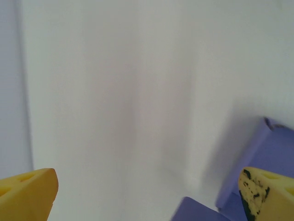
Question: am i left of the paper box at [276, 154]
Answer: yep

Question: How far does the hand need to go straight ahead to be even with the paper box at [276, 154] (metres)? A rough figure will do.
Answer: roughly 0.08m

